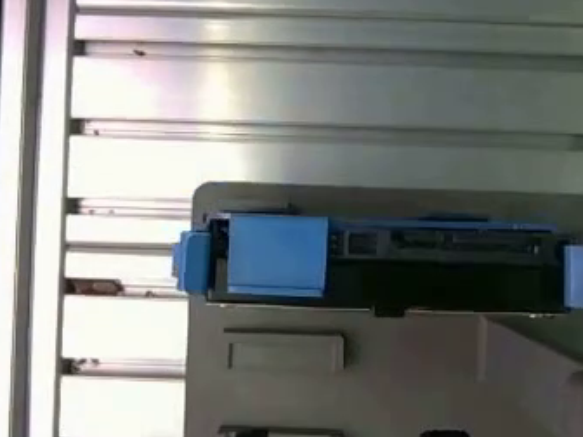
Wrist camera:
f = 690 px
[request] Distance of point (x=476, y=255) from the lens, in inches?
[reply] Around 7.4 inches.
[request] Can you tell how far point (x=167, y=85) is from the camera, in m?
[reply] 0.344 metres, roughly.
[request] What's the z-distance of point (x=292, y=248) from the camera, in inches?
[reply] Approximately 7.2 inches.
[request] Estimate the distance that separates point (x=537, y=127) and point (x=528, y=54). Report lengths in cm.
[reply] approx 3.7 centimetres
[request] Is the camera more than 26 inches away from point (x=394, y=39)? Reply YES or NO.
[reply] NO
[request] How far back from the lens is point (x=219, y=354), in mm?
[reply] Maybe 329 millimetres.
